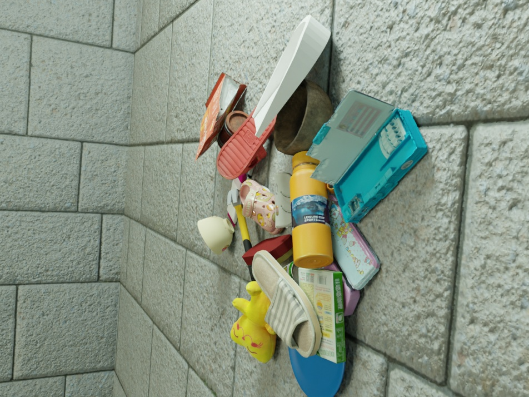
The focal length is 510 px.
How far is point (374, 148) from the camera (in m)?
0.869
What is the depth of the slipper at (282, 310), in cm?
105.8
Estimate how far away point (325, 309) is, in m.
0.985
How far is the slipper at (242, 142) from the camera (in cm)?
134.1
